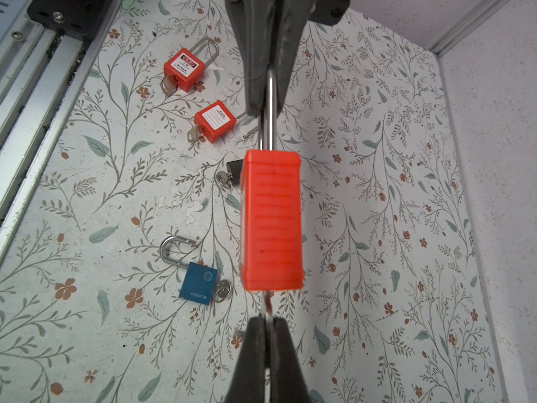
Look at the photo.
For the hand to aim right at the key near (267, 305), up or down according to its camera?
The gripper, to aim squarely at the key near (267, 305), must move in the image up.
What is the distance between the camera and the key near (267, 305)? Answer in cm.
The key near (267, 305) appears at a camera distance of 8.9 cm.
